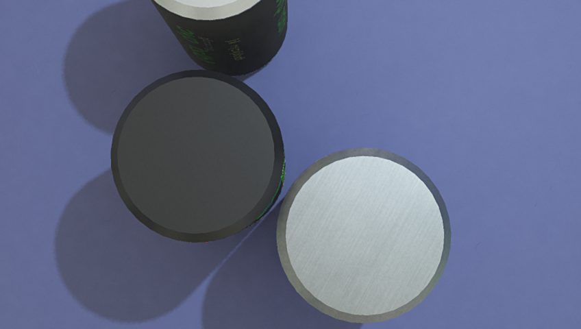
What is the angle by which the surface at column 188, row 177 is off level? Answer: 0 deg
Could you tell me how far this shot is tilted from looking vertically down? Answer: 4 deg
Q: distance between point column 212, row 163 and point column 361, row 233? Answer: 6.9 centimeters
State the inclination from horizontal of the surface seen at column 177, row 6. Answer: 45 deg
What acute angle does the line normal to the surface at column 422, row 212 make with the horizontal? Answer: 90 deg
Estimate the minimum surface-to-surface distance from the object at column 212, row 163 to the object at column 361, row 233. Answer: 0.4 centimeters
